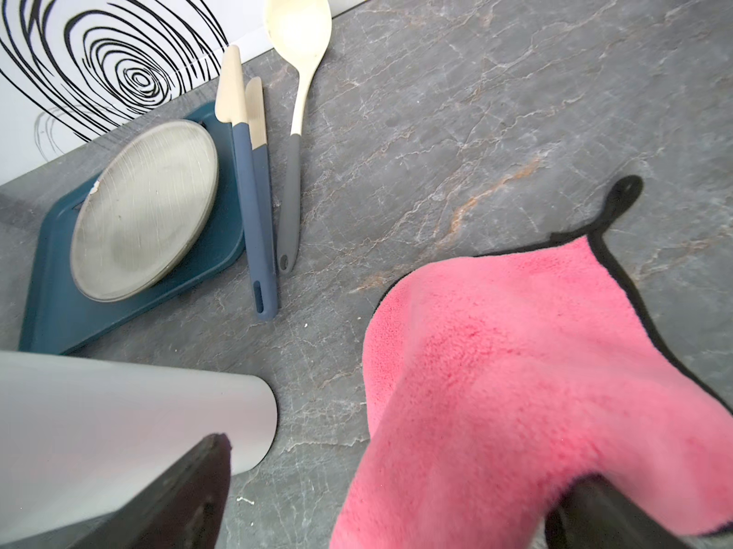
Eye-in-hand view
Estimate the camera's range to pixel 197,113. Around 38.4cm
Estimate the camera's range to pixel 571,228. Around 20.1cm
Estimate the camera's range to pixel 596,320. Around 15.7cm
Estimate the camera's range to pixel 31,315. Around 37.9cm
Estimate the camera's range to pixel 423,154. Around 26.2cm
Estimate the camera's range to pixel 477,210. Around 22.9cm
